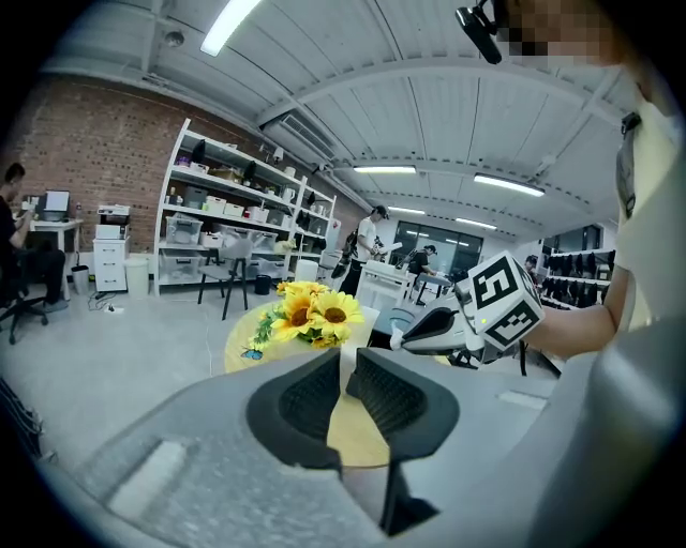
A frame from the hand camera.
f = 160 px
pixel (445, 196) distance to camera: 3769 mm
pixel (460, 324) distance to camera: 190 mm
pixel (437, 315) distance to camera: 238 mm
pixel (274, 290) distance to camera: 2515 mm
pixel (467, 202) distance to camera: 3589 mm
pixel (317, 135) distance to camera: 2267 mm
